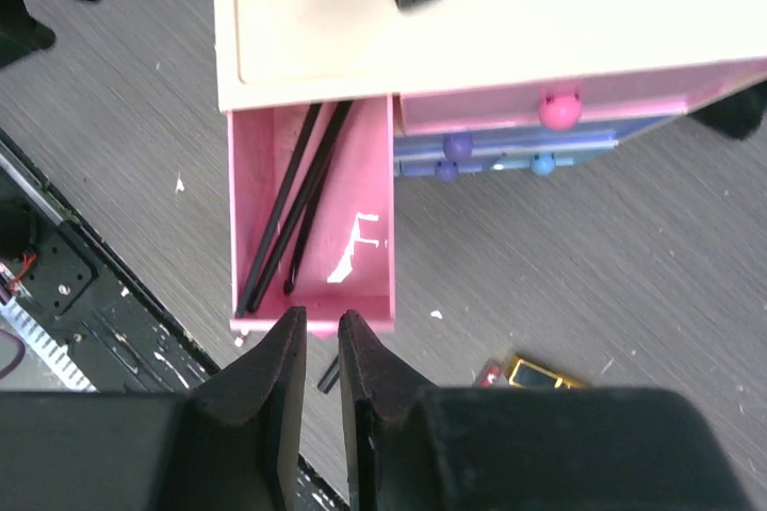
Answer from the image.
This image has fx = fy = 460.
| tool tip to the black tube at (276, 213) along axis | 0.091 m |
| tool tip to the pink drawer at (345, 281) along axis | 0.079 m |
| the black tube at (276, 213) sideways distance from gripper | Left 0.024 m |
